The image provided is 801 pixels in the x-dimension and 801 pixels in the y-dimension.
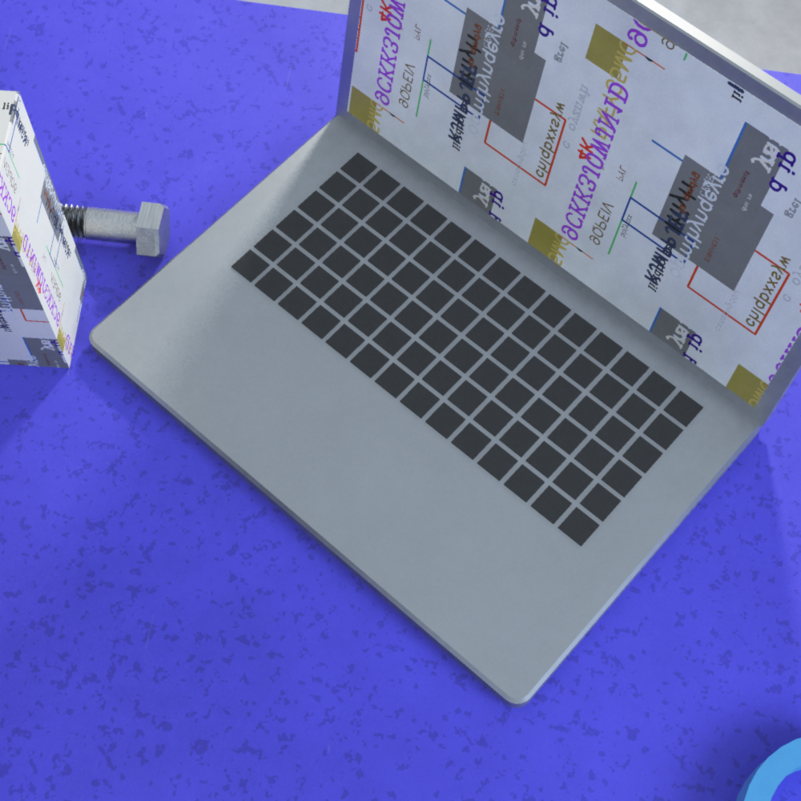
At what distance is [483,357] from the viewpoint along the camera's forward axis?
0.793 m

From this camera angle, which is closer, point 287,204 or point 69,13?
point 287,204

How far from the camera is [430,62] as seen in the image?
78.0cm

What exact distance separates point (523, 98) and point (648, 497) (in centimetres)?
22.6

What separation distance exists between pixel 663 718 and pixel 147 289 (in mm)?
377

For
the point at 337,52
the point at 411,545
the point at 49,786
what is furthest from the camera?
the point at 337,52

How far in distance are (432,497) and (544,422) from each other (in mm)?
77

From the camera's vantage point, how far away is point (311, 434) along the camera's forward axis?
77.0 centimetres

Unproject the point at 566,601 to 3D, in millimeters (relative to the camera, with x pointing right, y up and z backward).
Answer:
(87, -106, -728)

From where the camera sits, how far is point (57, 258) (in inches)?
29.90

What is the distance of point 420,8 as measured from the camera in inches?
29.90

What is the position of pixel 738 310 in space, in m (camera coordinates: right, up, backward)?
(0.179, 0.048, -0.733)

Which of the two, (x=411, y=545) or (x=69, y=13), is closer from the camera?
(x=411, y=545)

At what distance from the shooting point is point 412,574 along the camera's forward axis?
734 millimetres

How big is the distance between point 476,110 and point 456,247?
0.281 feet

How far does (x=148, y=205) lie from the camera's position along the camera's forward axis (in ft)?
2.671

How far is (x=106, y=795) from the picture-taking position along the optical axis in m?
0.693
